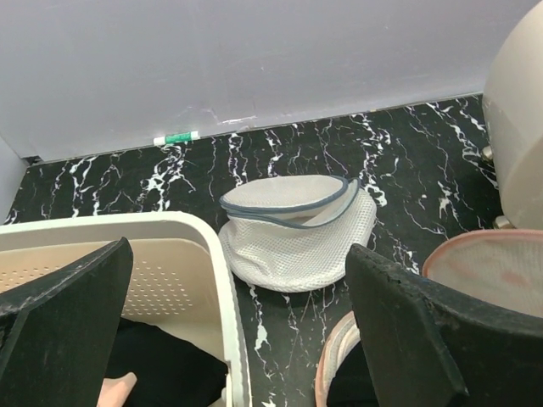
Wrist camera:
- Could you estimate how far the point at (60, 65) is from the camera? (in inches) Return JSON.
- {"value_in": 20.7}
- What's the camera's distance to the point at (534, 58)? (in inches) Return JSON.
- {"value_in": 14.6}
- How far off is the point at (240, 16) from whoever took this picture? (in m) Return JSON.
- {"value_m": 0.515}
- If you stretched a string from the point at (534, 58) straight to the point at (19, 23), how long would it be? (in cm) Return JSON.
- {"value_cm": 61.6}
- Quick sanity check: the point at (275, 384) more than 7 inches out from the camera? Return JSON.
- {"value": true}
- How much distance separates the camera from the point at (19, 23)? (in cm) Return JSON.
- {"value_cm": 47.3}
